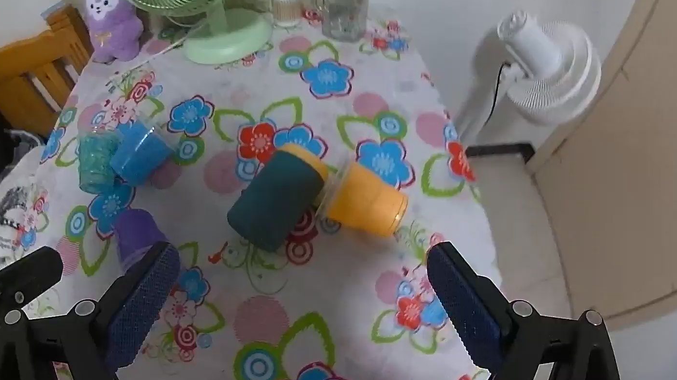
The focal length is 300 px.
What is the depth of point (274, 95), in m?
0.446
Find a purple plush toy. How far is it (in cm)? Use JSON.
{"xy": [115, 28], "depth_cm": 46.6}
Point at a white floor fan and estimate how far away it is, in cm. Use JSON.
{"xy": [537, 84], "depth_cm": 52.0}
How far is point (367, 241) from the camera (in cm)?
32.1
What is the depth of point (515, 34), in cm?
47.1
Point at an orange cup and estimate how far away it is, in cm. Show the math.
Location: (357, 200)
Edges: (354, 228), (375, 174)
Size in the image = √((375 - 354)² + (228 - 174)²) = 58 px
Physical size ≈ 5.9 cm
Depth = focal length · physical size / size in the image = 300 · 5.9 / 58 = 30.5 cm
